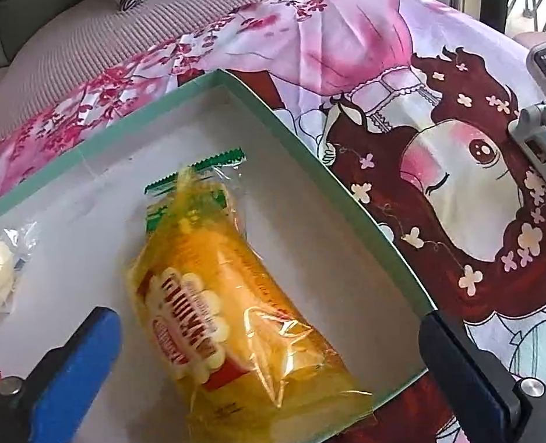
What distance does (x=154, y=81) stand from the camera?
31.1 centimetres

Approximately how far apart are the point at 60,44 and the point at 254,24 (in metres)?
0.36

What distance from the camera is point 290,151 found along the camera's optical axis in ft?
0.63

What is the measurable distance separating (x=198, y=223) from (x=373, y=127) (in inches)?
5.02

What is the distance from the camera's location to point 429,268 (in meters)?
0.15

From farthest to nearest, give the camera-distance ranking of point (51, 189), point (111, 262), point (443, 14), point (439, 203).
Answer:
point (443, 14)
point (51, 189)
point (111, 262)
point (439, 203)

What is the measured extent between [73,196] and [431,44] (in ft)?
1.02

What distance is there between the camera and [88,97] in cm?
32.2

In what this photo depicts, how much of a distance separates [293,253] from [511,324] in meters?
0.11

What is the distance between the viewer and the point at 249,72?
0.28 meters

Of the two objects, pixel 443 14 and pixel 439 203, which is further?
pixel 443 14

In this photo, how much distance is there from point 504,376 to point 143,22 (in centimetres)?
50.9

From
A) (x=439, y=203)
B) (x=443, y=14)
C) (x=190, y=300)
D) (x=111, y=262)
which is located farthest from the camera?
(x=443, y=14)

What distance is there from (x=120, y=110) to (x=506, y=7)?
1.13 metres

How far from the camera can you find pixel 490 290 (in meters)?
0.14

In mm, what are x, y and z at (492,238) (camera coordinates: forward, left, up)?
(154, -108, -9)

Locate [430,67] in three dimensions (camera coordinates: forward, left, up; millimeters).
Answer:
(235, -120, 116)

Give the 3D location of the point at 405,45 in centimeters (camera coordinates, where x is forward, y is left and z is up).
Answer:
(25.7, -11.1, 14.5)

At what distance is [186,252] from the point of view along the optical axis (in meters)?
0.13

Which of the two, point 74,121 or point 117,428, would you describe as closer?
point 117,428

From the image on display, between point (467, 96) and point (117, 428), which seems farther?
point (467, 96)

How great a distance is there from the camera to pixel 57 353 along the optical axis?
77mm

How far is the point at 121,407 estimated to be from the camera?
0.478 ft
